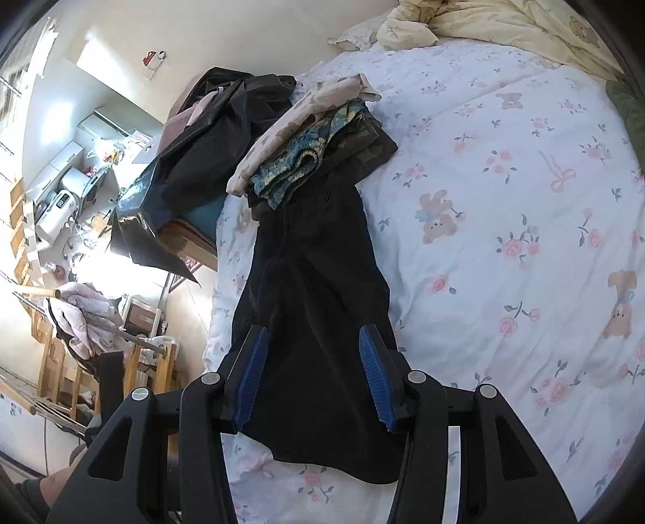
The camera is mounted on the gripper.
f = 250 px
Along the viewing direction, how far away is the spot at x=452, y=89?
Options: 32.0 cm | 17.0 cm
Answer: 32.0 cm
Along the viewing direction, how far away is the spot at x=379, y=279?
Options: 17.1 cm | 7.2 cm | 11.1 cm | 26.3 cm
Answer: 26.3 cm
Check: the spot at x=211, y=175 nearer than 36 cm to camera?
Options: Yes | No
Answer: No
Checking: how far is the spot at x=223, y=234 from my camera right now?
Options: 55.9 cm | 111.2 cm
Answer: 55.9 cm
